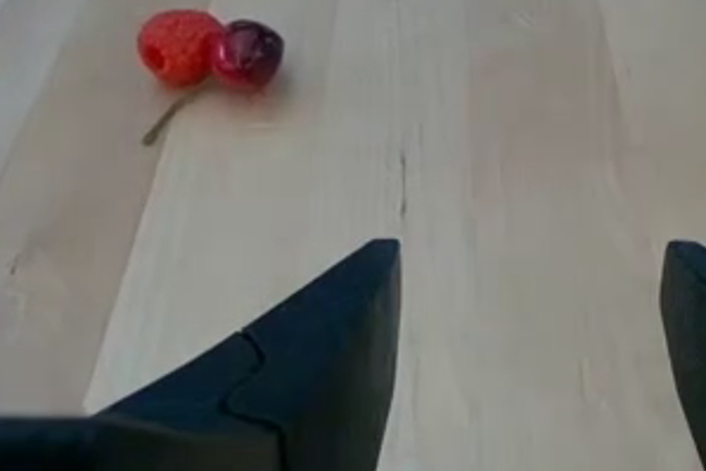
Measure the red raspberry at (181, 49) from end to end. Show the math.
Physical size: about 2.4 cm
Edge pixels: (181, 10), (181, 86)
Size in the image = 86 - 10 = 76 px
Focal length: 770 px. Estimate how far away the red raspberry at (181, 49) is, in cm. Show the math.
Distance = focal length * physical size / size in the image = 770 * 2.4 / 76 = 24.3 cm
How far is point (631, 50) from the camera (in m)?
0.251
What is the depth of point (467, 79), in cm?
24.5
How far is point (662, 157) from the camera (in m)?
0.222
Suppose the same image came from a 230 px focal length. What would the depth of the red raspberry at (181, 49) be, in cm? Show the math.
Distance = focal length * physical size / size in the image = 230 * 2.4 / 76 = 7.3 cm
